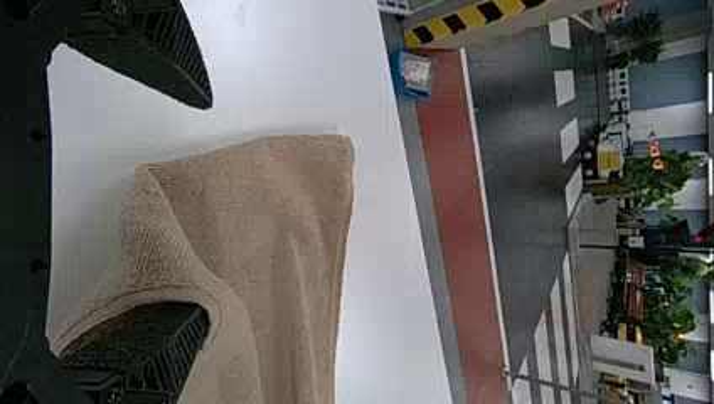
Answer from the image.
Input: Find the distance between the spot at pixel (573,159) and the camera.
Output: around 6.71 metres
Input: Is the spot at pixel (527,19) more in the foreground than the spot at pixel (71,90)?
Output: nope
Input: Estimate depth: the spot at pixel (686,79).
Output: around 11.17 metres
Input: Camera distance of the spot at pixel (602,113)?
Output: around 10.65 metres
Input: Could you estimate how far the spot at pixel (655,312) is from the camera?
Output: around 8.67 metres
